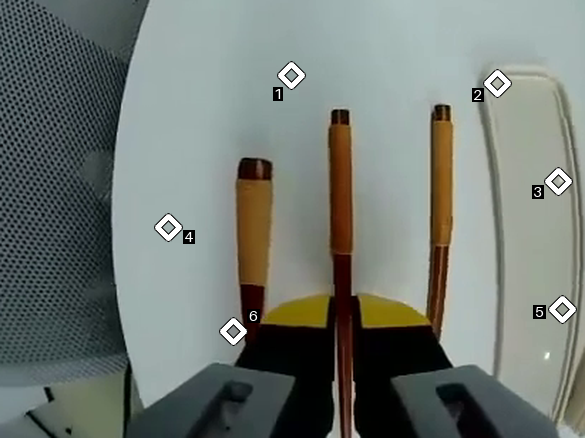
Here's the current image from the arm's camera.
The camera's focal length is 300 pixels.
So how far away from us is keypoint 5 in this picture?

About 11.0 cm.

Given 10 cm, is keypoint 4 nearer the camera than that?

No.

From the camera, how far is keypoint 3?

About 10.8 cm.

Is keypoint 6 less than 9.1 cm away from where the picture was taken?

No.

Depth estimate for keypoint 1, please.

About 13.1 cm.

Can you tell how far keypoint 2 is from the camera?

About 11.2 cm.

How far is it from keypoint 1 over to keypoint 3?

About 14.8 cm.

